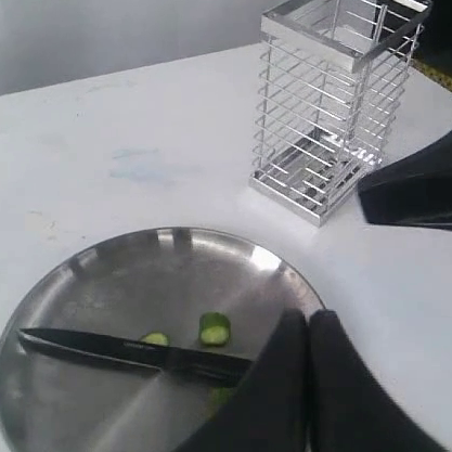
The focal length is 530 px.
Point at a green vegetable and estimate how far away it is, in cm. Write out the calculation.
Pixel: (214, 323)
Endpoints: (215, 312), (215, 345)
Apparent size = 345 - 312 = 33 px
Real size ≈ 2.6 cm
Depth = focal length * real size / apparent size = 530 * 2.6 / 33 = 41.8 cm
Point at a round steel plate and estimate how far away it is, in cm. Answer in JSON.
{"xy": [81, 426], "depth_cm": 38.0}
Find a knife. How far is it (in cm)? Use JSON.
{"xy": [207, 366], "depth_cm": 42.6}
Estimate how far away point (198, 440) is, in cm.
7.0
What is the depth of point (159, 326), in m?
0.453
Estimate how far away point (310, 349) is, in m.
0.096
